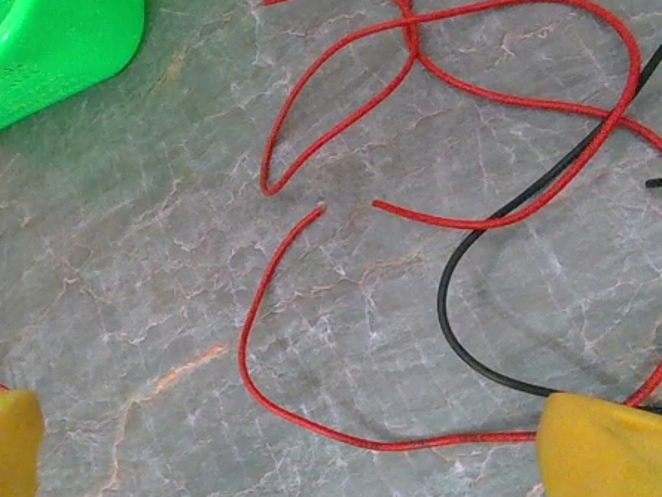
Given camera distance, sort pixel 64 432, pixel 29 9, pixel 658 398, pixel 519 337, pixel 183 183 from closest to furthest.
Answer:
pixel 658 398 < pixel 519 337 < pixel 29 9 < pixel 183 183 < pixel 64 432

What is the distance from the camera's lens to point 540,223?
0.744ft

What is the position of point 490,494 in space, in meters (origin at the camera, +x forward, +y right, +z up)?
(0.226, 0.058, -0.090)

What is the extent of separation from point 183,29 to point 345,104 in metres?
0.13

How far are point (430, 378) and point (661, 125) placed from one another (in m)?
0.13

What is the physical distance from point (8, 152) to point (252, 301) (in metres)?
0.26

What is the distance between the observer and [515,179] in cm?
23.3

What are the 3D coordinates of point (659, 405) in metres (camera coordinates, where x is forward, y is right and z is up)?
(0.203, 0.108, -0.051)

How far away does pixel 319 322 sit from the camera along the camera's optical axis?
10.57 inches

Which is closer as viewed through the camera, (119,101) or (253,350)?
(253,350)

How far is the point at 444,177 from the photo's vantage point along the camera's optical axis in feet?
0.81

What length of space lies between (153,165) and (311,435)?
6.91 inches

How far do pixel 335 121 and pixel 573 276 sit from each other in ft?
0.41

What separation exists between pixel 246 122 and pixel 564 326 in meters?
0.18

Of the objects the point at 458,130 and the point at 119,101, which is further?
the point at 119,101

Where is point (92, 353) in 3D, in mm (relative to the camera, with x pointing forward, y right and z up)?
(339, -141, -62)

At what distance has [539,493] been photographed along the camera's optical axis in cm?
21.8

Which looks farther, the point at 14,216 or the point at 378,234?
the point at 14,216

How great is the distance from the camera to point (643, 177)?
0.693 feet

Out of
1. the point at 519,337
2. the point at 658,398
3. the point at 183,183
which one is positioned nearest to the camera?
the point at 658,398

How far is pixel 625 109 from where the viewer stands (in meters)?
0.20

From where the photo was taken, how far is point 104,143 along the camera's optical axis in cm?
35.7

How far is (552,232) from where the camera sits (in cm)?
22.4
